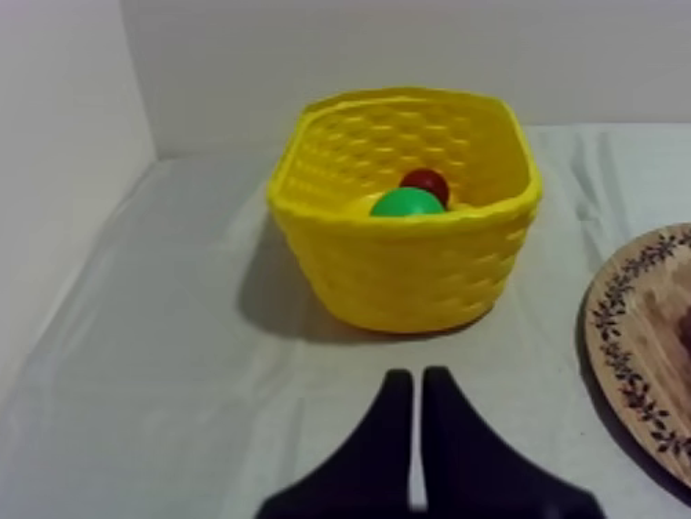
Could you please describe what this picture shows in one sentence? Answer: A yellow basket holding a green round object and a dark red round object stands on a pale surface, with part of a round, brown, leaf-patterned plate or board at the right and dark gripper fingers at the bottom.
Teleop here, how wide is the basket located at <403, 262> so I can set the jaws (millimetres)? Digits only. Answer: 182
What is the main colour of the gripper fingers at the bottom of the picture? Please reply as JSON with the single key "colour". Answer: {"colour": "black"}
